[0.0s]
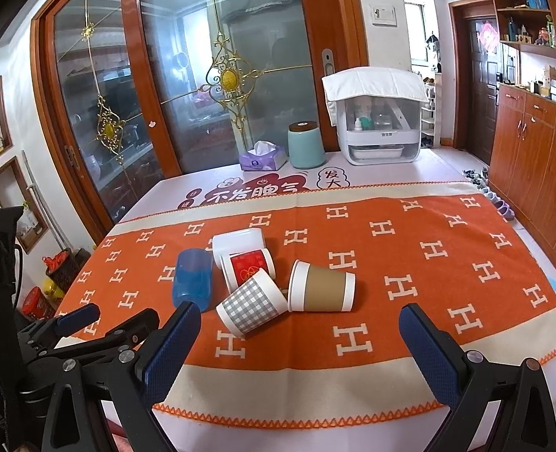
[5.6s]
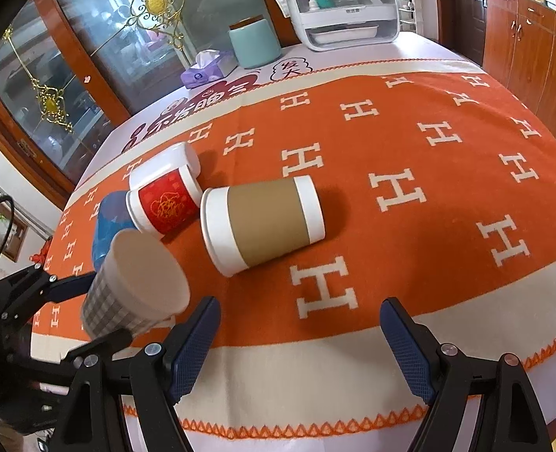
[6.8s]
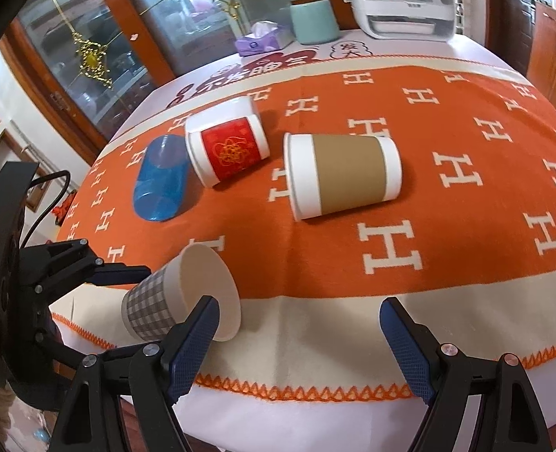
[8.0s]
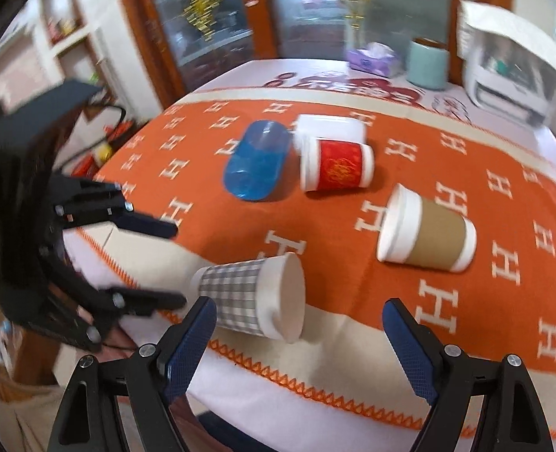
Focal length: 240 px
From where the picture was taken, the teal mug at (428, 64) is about 0.41 metres away.
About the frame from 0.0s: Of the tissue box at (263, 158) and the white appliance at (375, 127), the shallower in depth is the white appliance.
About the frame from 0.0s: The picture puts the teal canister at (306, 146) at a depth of 0.71 metres.
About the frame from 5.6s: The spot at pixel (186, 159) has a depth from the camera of 0.28 metres.
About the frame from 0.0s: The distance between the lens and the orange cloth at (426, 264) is 0.35 metres.
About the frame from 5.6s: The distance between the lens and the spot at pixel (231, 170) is 0.30 metres.
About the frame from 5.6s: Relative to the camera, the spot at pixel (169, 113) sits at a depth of 0.55 metres.
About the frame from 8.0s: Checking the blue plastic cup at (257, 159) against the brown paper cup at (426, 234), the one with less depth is the brown paper cup.
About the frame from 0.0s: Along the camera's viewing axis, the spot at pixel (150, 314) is 0.16 metres out.
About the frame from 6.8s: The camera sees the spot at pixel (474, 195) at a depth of 0.17 metres.
